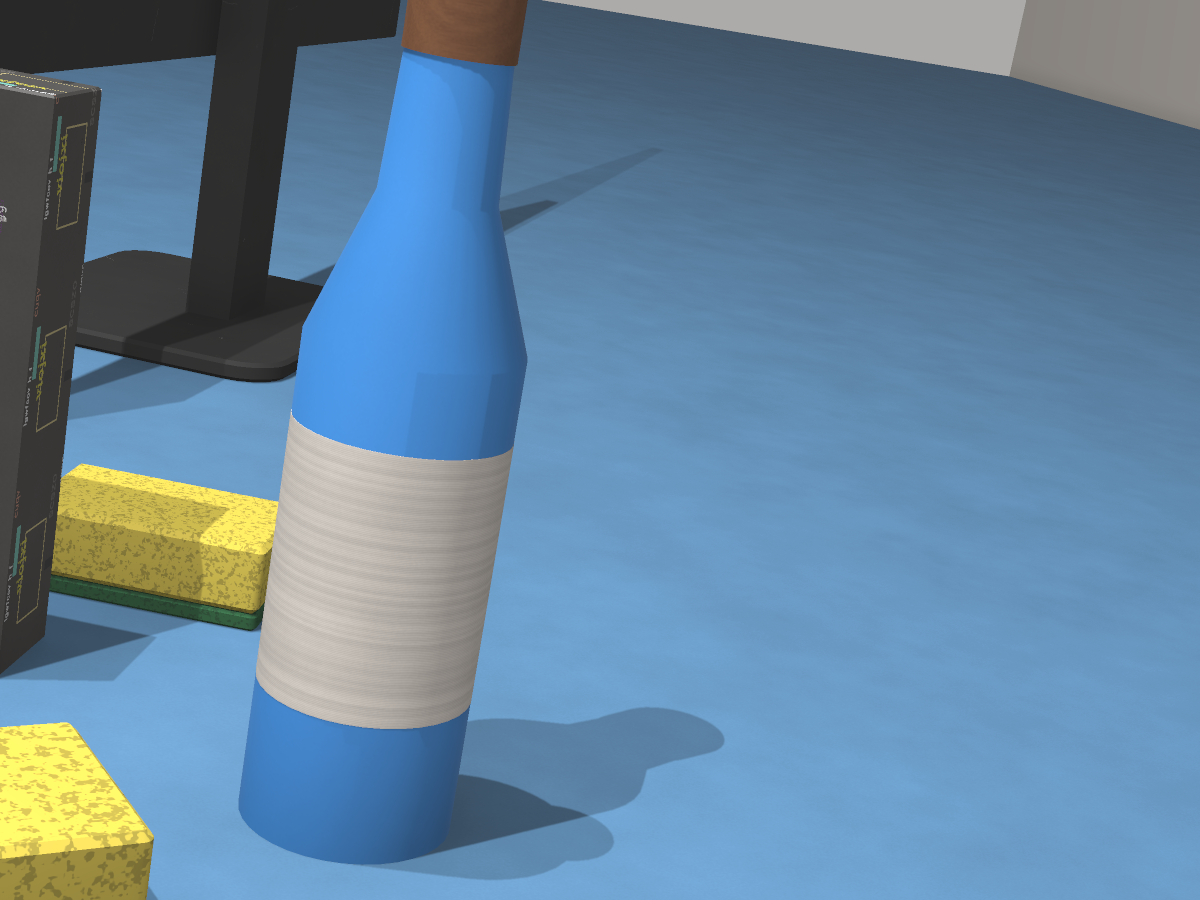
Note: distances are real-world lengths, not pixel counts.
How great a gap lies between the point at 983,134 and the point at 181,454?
2.701 metres

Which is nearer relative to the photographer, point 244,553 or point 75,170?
point 75,170

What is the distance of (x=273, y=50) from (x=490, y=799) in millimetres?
577

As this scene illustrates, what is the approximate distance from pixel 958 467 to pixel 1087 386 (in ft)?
1.060

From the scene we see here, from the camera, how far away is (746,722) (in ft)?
2.221

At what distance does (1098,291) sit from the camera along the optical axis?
1811mm

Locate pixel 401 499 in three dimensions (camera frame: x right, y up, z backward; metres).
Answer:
(-0.051, -0.013, -0.506)

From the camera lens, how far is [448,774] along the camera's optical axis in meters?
0.545

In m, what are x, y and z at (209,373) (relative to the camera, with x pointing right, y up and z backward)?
(-0.195, 0.038, -0.991)

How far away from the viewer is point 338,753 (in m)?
0.524

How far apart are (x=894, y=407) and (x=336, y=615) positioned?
0.725 meters

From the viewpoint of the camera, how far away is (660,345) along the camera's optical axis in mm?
1250

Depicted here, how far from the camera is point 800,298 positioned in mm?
1504

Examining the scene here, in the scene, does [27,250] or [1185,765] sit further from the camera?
[1185,765]

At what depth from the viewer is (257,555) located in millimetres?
671

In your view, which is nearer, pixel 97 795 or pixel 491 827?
pixel 97 795

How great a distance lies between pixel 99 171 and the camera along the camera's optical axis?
59.48 inches

